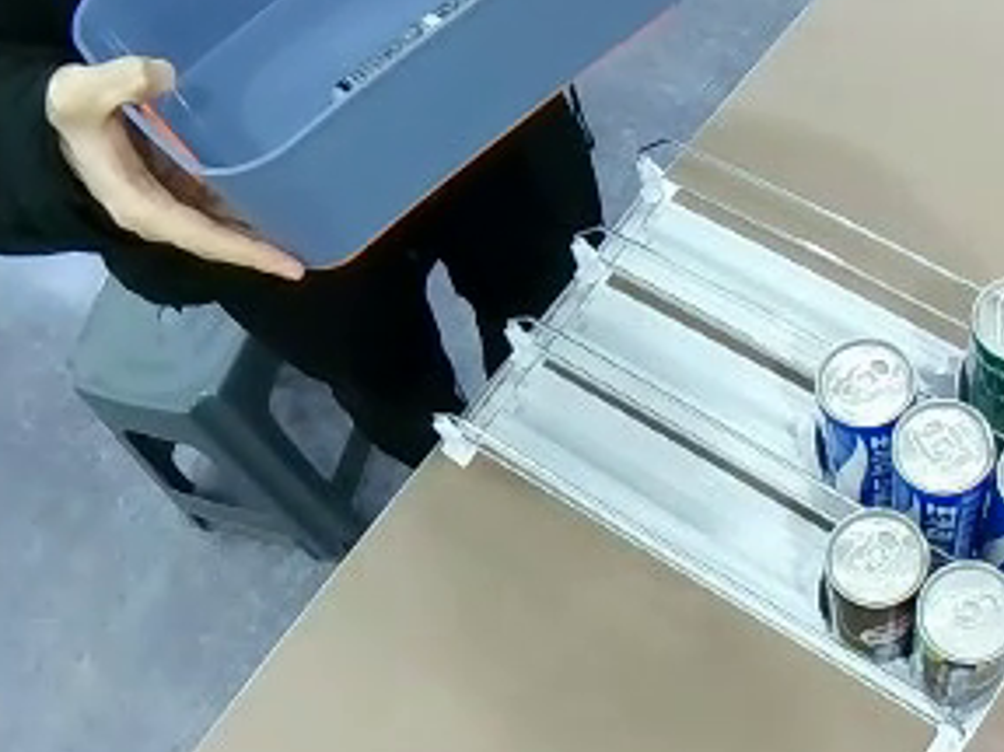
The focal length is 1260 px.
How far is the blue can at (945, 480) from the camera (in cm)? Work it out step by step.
Real size ~ 4.7 cm
Edges: (893, 480), (988, 480)
Size in the image = 988 - 893 = 95 px
Distance from the camera = focal length * real size / size in the image = 1260 * 4.7 / 95 = 62.3 cm
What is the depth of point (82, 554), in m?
1.907
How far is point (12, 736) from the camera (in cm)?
182.0
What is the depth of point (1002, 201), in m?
0.802
